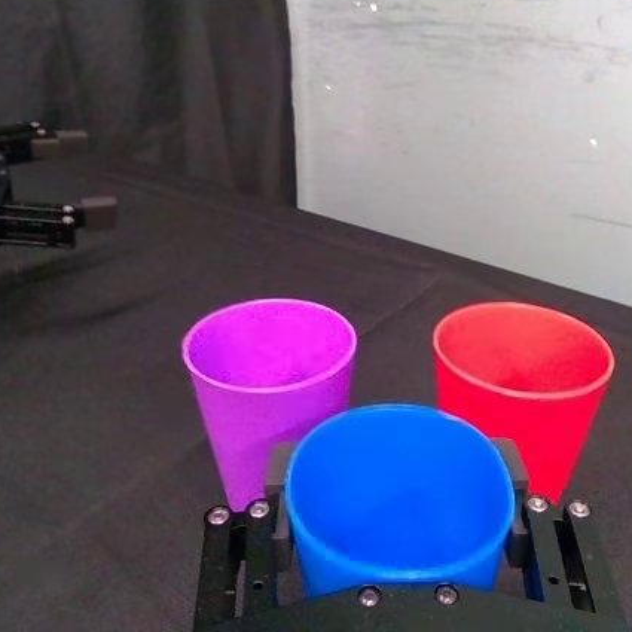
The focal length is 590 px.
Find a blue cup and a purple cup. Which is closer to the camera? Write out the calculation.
Blue cup: pixel (400, 497), depth: about 18.3 cm
Purple cup: pixel (268, 363), depth: about 25.4 cm
Compare the depths: 18.3 < 25.4
Closer: blue cup
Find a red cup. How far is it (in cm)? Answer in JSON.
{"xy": [522, 371], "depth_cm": 25.1}
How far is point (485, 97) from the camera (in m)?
0.731
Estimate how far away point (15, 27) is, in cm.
69.0
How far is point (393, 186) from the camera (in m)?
0.871
